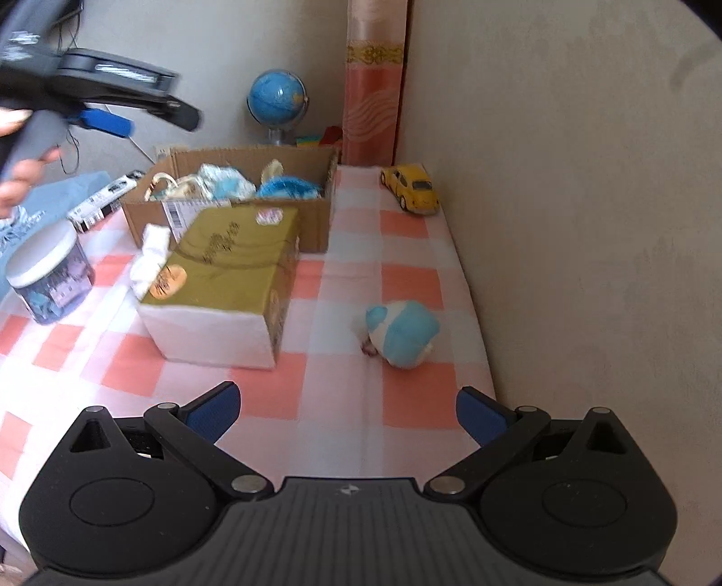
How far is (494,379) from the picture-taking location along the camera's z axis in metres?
0.246

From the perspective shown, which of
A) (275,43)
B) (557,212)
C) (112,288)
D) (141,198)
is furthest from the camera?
(275,43)

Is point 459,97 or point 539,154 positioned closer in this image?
point 539,154

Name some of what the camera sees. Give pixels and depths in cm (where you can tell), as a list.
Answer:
- yellow toy car [413,187]: 39.1 cm
- gold carton [230,266]: 22.1 cm
- lidded jar [48,275]

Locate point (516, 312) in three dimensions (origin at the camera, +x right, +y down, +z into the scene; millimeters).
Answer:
(122, 2, 222)

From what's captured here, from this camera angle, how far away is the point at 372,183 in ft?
1.509

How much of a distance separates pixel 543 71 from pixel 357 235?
250 millimetres

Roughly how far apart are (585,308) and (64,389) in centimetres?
37.4

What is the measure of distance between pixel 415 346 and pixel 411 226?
8.14 inches

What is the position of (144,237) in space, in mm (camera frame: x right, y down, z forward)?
(-207, -72, 290)

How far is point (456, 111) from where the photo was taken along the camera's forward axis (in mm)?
352

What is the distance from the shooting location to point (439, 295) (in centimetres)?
29.9

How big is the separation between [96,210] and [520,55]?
54.7 cm

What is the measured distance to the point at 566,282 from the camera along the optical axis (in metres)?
0.163

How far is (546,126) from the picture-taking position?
0.170m

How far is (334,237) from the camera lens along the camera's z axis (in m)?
0.356

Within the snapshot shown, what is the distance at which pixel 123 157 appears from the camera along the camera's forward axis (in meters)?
1.185

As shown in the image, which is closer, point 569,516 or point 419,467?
point 569,516
